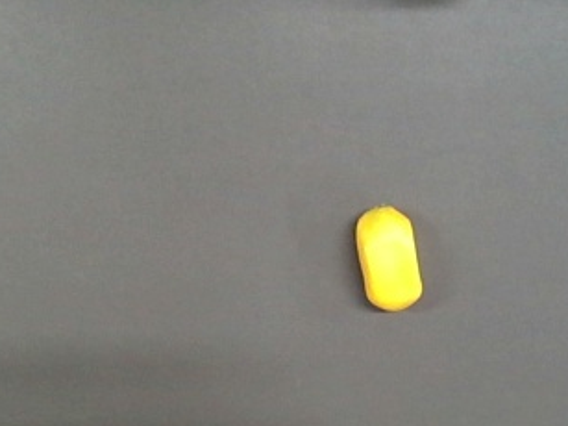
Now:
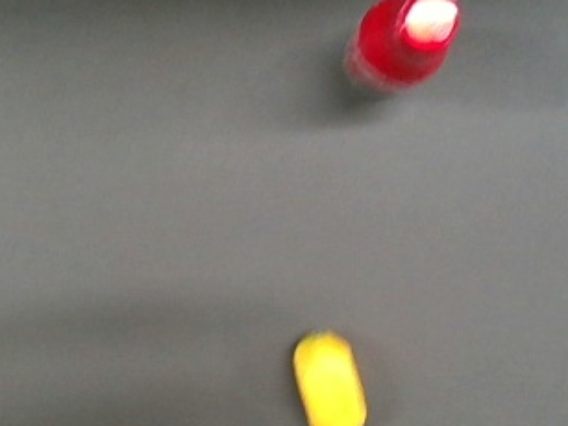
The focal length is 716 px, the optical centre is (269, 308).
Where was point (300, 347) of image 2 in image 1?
[363, 219]
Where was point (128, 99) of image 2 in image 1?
out of view
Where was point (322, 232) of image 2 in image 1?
[391, 109]
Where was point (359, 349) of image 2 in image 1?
[419, 225]
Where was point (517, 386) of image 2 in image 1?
[566, 275]
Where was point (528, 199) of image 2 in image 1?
out of view
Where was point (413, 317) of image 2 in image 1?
[472, 200]
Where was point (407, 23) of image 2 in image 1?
out of view
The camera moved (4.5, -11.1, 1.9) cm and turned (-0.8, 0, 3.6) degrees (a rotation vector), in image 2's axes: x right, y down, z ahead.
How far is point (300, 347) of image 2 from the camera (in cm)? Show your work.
Match in image 1: (363, 219)
Lens distortion: small
Without the rotation = (363, 219) rotated by (0.8, 0, -3.6) degrees = (357, 203)
Shift in y = 203 - 347 = -144 px
Pixels from centre = 203 - 308 = -105 px
Depth = (focal length · move down - pixels from centre · move ahead) / shift = (716 · (-11.1) - (-105) · 1.9) / (-144) = (-7947.6 - (-199.5)) / (-144) = -7748.1 / (-144) = 53.8 cm
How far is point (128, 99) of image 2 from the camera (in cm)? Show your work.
Match in image 1: out of view, so can't triangulate
Estimated depth ≈ 50.7 cm
